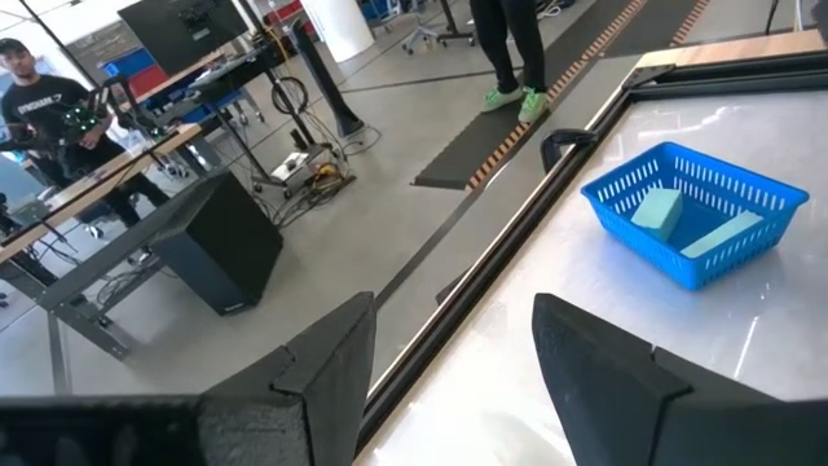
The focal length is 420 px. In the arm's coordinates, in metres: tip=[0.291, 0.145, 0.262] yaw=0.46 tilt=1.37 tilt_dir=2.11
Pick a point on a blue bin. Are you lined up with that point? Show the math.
Blue bin: pixel (722, 189)
Spot straight below the gripper: below the image
Offset right in the image ~ 0.229 m
Offset up in the image ~ 0.286 m
Image right, in the arm's axes = (cos(yaw), sin(yaw)) = (cos(0.46), sin(0.46)) = (0.896, 0.444)
Image up, in the arm's axes = (-sin(yaw), cos(yaw)) = (-0.444, 0.896)
Move = offset right * image right + offset up * image up = 0.229 * (0.896, 0.444) + 0.286 * (-0.444, 0.896) = (0.078, 0.358) m
Goal = tip + move = (0.291, 0.145) + (0.078, 0.358) = (0.369, 0.503) m
Distance to move = sqrt(0.078**2 + 0.358**2) = 0.366 m
Lined up (within 0.02 m)? 0.366 >= 0.02, so no
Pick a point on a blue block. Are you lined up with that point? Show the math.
Blue block: pixel (656, 215)
Spot straight below the gripper: below the image
Offset right in the image ~ 0.165 m
Offset up in the image ~ 0.283 m
Image right, in the arm's axes = (cos(yaw), sin(yaw)) = (cos(0.46), sin(0.46)) = (0.896, 0.444)
Image up, in the arm's axes = (-sin(yaw), cos(yaw)) = (-0.444, 0.896)
Move = offset right * image right + offset up * image up = 0.165 * (0.896, 0.444) + 0.283 * (-0.444, 0.896) = (0.022, 0.327) m
Goal = tip + move = (0.291, 0.145) + (0.022, 0.327) = (0.313, 0.472) m
Distance to move = sqrt(0.022**2 + 0.327**2) = 0.328 m
Lined up (within 0.02 m)? 0.328 >= 0.02, so no
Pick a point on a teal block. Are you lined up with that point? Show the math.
Teal block: pixel (745, 219)
Spot straight below the gripper: below the image
Offset right in the image ~ 0.224 m
Offset up in the image ~ 0.242 m
Image right, in the arm's axes = (cos(yaw), sin(yaw)) = (cos(0.46), sin(0.46)) = (0.896, 0.444)
Image up, in the arm's axes = (-sin(yaw), cos(yaw)) = (-0.444, 0.896)
Move = offset right * image right + offset up * image up = 0.224 * (0.896, 0.444) + 0.242 * (-0.444, 0.896) = (0.093, 0.316) m
Goal = tip + move = (0.291, 0.145) + (0.093, 0.316) = (0.384, 0.461) m
Distance to move = sqrt(0.093**2 + 0.316**2) = 0.329 m
Lined up (within 0.02 m)? 0.329 >= 0.02, so no
